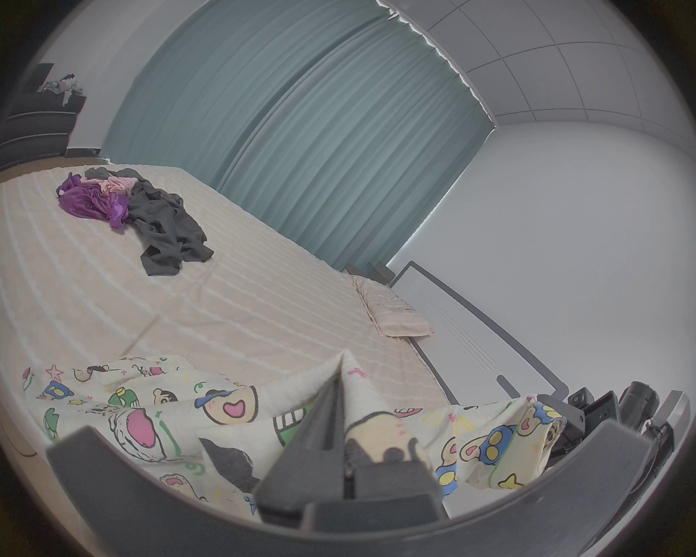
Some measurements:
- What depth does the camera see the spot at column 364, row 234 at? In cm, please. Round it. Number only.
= 180
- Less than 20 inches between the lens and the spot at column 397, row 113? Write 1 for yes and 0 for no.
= 0
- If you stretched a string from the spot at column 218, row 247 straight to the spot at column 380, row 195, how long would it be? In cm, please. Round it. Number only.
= 146
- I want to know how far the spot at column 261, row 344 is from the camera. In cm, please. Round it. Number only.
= 41
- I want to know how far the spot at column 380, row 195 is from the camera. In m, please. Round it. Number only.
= 1.65
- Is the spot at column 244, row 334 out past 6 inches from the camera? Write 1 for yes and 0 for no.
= 1
